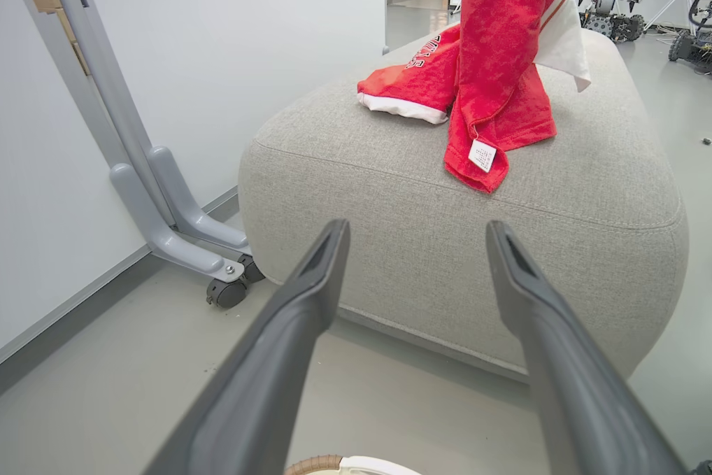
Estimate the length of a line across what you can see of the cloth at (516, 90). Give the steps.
Actual size ≈ 17.3 cm
Opposite edges: (452, 26), (555, 128)
Apparent size = √((555 − 452)² + (128 − 26)²) = 145 px
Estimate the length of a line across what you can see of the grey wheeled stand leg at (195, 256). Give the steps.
Actual size ≈ 29.8 cm
Opposite edges: (112, 183), (243, 298)
Apparent size = √((243 − 112)² + (298 − 183)²) = 174 px
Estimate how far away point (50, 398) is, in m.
0.50
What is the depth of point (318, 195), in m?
0.41
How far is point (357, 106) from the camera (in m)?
0.46
